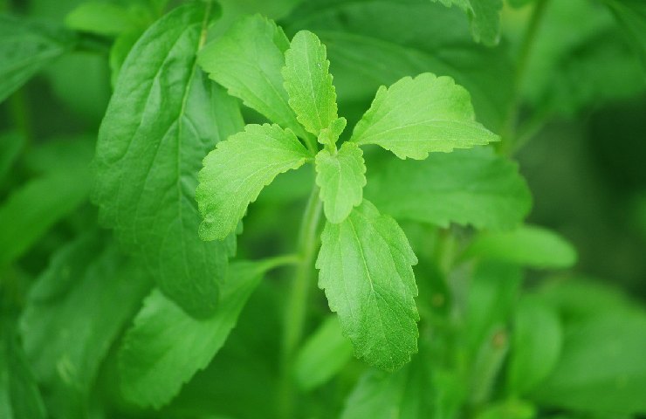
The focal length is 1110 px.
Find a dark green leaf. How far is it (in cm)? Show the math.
Pixel: (453, 189)
Edge pixels: (367, 186), (530, 195)
Size in pixels = sqrt((530 - 367)**2 + (195 - 186)**2) = 163 px
Actual size ~ 3.7 cm
Distance from the camera = focal length * actual size / size in pixels = 1110 * 3.7 / 163 = 25.2 cm
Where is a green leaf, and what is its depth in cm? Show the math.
Pixel: (372, 285)
Edge pixels: (353, 210), (393, 369)
Size in pixels = sqrt((393 - 353)**2 + (369 - 210)**2) = 164 px
Actual size ~ 3.0 cm
Distance from the camera = focal length * actual size / size in pixels = 1110 * 3.0 / 164 = 20.3 cm
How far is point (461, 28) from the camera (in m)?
0.260
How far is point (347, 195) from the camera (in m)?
0.199
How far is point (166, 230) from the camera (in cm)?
22.0
